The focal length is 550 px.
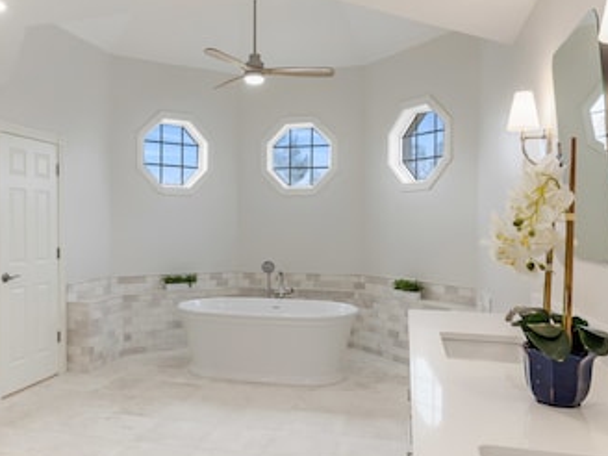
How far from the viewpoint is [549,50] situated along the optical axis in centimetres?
264

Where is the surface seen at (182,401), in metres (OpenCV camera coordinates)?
(-0.94, 1.33, 4.20)

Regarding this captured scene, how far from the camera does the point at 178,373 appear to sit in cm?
498

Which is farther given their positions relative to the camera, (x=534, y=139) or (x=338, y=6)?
(x=338, y=6)

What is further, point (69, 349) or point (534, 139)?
point (69, 349)

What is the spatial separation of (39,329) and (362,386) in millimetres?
2772

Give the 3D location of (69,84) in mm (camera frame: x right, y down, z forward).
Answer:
(-2160, -1319, 4903)

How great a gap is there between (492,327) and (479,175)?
2.50 m

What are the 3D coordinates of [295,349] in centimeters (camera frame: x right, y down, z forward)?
(-8, 104, 474)

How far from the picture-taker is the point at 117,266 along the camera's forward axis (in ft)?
18.1

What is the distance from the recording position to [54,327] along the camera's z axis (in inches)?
186

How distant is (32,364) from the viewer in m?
4.44

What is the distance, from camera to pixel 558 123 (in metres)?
2.39

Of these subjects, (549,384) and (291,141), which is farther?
(291,141)

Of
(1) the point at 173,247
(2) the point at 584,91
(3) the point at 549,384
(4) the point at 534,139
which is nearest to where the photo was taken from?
(3) the point at 549,384

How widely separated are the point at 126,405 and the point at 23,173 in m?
2.03

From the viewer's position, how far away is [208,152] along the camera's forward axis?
614 centimetres

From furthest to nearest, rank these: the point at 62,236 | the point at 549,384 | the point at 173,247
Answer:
1. the point at 173,247
2. the point at 62,236
3. the point at 549,384

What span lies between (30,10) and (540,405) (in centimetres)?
312

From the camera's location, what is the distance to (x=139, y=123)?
225 inches

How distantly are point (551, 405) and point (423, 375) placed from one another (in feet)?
1.20

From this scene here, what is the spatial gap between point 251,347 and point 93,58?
125 inches

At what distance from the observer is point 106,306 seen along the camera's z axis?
5.13m
